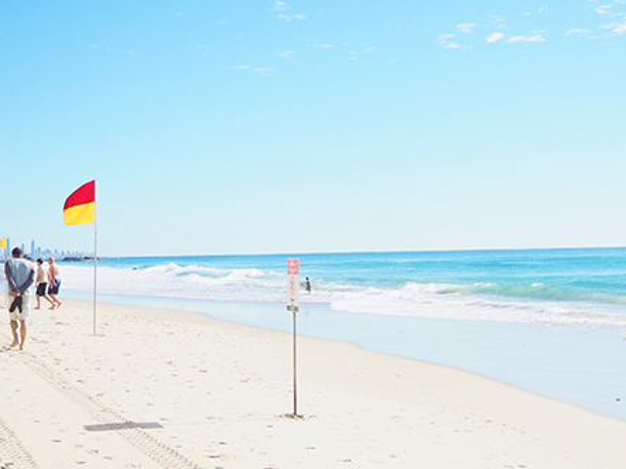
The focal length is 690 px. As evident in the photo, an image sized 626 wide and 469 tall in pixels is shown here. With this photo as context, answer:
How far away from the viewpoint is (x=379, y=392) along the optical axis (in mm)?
10966

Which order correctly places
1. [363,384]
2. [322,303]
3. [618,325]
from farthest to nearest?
[322,303] > [618,325] > [363,384]

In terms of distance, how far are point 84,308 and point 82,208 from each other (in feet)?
35.9

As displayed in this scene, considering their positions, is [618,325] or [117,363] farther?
[618,325]

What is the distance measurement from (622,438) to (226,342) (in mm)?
10159

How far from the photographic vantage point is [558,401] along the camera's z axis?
10.3m

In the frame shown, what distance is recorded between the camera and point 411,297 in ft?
116

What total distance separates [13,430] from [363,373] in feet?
22.2

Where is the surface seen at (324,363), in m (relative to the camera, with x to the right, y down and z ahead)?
(0.25, 2.57, 13.83)

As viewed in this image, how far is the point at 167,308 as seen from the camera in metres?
29.3

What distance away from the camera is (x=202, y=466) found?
6.25m

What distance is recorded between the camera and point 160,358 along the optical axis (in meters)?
13.2

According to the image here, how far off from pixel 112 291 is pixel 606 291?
2841cm

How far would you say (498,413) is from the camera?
9.54 metres

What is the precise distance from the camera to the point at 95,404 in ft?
29.0

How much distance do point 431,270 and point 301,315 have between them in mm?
51448

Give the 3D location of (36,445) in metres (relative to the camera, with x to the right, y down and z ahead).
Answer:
(-2.56, 1.97, 6.80)

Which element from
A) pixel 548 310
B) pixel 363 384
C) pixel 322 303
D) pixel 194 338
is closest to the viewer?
pixel 363 384

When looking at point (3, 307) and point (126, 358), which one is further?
point (3, 307)

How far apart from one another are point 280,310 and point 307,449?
2205 centimetres

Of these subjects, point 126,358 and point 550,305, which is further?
point 550,305

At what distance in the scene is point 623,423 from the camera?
29.6ft

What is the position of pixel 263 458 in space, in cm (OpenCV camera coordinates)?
(-45, 209, 661)
